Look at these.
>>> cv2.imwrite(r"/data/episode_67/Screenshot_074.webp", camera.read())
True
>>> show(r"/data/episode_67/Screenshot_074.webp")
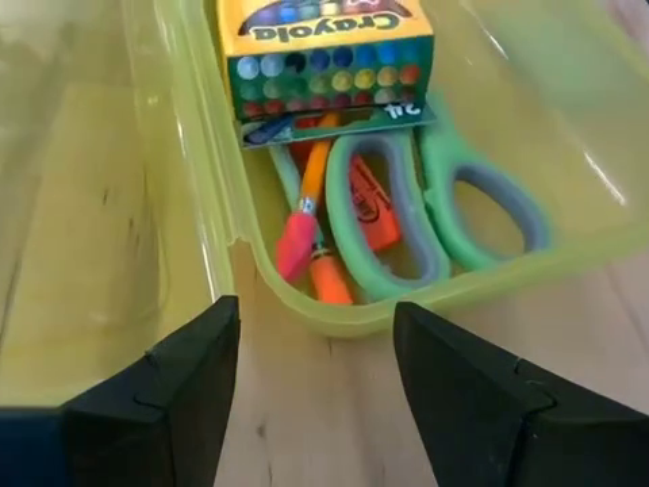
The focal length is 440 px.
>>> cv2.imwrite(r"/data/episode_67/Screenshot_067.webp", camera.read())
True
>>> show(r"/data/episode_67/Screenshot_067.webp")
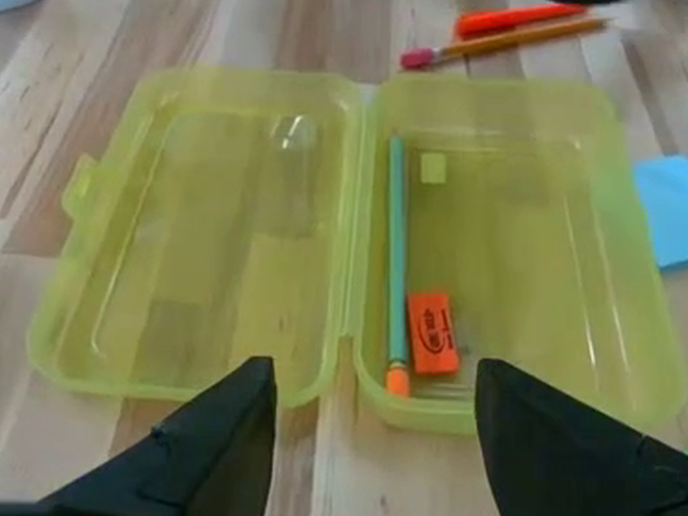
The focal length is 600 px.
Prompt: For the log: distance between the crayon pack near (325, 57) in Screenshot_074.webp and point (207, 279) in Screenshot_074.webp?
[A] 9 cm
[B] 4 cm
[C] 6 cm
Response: [A] 9 cm

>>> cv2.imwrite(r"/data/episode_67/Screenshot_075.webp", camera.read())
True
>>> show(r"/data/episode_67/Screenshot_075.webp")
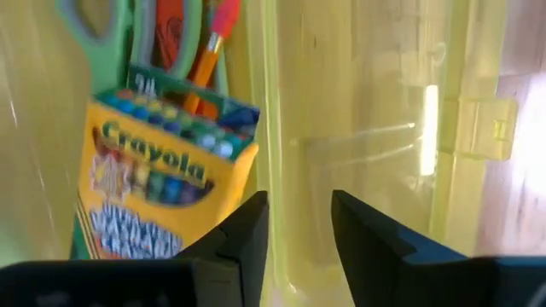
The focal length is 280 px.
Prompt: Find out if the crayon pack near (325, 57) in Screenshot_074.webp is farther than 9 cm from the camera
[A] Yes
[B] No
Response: [A] Yes

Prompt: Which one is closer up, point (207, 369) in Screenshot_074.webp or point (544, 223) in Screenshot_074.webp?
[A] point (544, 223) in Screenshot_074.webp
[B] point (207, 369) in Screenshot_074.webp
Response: [B] point (207, 369) in Screenshot_074.webp

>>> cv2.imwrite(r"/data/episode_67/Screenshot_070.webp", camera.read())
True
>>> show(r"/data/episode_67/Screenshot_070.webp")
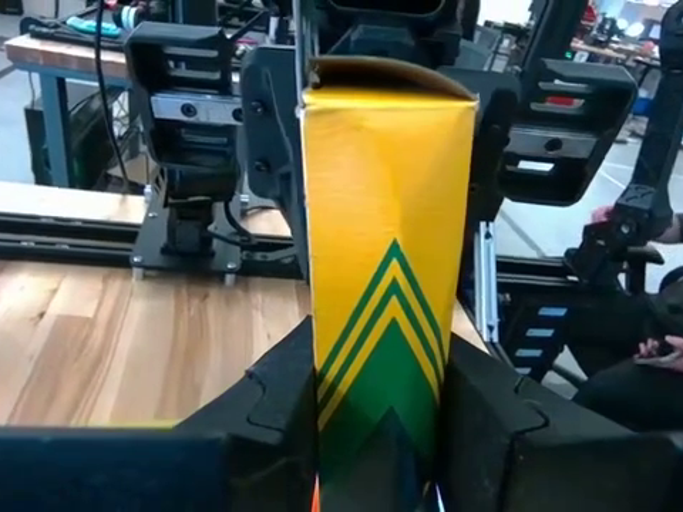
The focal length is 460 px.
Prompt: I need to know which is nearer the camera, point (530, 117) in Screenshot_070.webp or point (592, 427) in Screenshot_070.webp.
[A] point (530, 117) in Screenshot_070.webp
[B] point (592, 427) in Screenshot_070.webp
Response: [B] point (592, 427) in Screenshot_070.webp

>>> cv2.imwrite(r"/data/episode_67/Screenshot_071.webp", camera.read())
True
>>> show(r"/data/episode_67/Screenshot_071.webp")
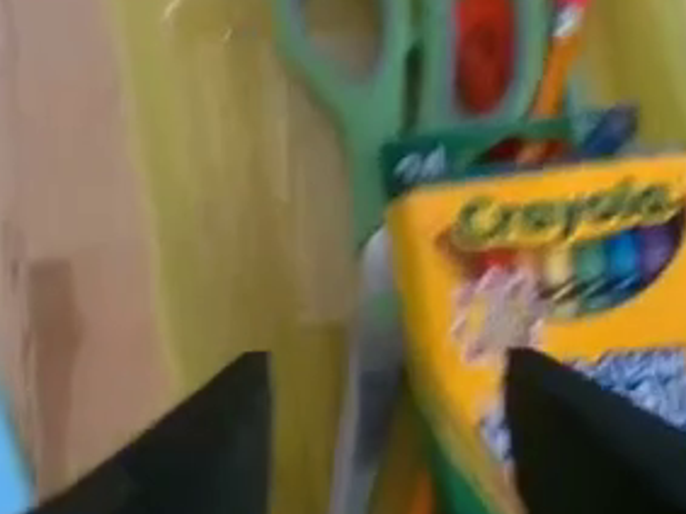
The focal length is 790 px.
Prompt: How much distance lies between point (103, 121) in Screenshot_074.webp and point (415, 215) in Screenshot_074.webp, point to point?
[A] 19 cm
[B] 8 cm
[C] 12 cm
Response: [C] 12 cm

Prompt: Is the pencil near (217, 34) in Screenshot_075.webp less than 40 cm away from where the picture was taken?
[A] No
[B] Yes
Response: [B] Yes

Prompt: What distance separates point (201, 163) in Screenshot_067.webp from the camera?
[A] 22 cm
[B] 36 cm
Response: [B] 36 cm

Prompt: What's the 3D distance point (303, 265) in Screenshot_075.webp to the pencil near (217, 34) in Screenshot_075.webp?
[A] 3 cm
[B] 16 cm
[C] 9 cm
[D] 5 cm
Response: [B] 16 cm

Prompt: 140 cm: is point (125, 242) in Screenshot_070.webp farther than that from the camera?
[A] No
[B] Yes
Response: [A] No

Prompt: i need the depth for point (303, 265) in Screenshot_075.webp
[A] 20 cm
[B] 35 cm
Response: [A] 20 cm

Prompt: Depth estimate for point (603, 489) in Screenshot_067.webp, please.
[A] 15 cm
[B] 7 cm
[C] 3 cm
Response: [B] 7 cm

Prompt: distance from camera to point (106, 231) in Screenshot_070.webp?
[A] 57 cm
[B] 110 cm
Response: [A] 57 cm

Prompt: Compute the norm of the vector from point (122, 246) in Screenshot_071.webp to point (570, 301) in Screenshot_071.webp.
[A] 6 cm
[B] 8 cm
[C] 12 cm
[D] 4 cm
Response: [C] 12 cm

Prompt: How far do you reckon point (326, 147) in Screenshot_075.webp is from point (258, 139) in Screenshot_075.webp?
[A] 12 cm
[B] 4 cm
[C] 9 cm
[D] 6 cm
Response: [B] 4 cm

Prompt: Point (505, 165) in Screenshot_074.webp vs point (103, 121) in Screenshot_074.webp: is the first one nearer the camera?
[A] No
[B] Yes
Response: [A] No

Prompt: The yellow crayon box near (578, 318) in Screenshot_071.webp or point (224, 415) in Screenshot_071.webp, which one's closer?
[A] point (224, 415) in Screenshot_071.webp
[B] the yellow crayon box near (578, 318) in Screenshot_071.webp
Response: [A] point (224, 415) in Screenshot_071.webp

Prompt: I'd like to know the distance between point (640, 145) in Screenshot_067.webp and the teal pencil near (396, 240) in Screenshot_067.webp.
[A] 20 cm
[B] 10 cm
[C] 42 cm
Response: [A] 20 cm

